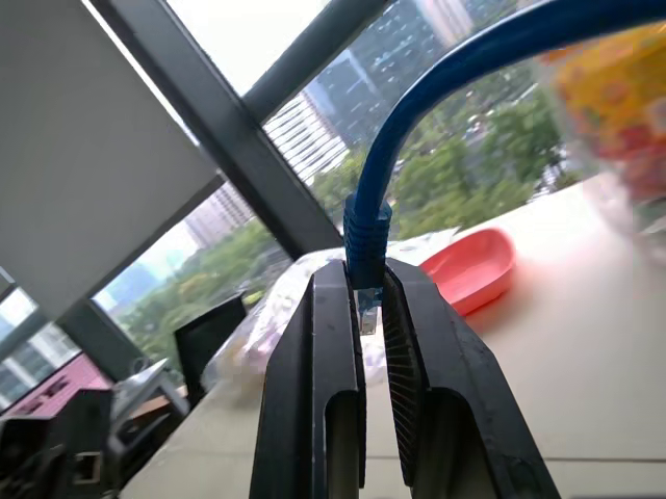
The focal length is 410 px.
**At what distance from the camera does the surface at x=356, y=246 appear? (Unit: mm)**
91mm or so.

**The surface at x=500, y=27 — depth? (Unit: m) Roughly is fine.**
0.06m from the camera.

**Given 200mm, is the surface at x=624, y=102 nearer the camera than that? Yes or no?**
no

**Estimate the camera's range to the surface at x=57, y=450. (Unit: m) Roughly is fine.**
I'd estimate 0.19m.

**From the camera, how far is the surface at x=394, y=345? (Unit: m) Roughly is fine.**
About 0.08m from the camera.

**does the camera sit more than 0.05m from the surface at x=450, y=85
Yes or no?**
yes

